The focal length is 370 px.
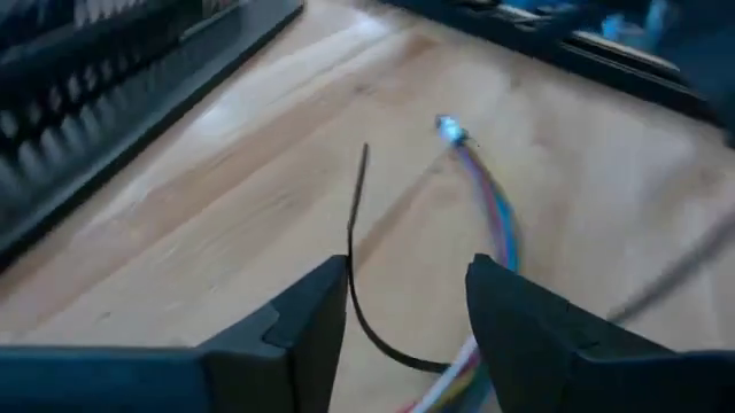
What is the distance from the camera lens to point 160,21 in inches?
10.92

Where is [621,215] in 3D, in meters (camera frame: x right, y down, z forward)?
(0.175, 0.004, 0.257)

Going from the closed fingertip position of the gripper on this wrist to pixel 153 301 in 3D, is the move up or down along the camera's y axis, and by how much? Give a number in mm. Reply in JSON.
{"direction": "down", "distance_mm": 21}

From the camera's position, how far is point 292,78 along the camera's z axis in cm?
31.4

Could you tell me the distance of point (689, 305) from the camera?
208 mm

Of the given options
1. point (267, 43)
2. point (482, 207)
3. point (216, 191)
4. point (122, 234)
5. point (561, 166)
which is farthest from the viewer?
point (267, 43)

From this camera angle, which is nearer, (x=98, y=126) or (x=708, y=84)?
(x=708, y=84)

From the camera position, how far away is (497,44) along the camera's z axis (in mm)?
451

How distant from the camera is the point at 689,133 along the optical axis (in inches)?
14.44

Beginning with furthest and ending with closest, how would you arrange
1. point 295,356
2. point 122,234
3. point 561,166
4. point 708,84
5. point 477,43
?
point 477,43 > point 561,166 > point 122,234 > point 708,84 > point 295,356

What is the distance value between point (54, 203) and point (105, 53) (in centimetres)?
11.7

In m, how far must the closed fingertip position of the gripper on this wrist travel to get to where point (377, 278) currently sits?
0.08

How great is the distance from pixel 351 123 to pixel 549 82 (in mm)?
252

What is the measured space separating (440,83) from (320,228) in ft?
0.72

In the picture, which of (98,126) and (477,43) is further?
(477,43)

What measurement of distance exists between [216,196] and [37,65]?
4.63 inches

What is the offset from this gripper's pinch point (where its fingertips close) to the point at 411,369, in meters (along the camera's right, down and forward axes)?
(0.008, 0.050, 0.049)

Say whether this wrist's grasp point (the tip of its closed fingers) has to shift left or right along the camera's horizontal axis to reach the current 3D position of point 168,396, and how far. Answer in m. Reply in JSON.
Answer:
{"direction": "left", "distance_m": 0.030}

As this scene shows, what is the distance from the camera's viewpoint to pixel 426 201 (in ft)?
0.77

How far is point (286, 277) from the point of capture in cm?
18.0

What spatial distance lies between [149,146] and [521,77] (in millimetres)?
358

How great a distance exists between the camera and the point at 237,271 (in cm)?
17.8

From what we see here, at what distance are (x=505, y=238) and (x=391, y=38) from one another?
0.29 metres

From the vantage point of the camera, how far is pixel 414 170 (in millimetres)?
254

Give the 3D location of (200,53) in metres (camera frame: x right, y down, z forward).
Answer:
(-0.139, -0.127, 0.301)

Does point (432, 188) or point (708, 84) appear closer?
point (708, 84)

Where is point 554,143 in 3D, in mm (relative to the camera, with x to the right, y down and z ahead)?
(154, -55, 310)
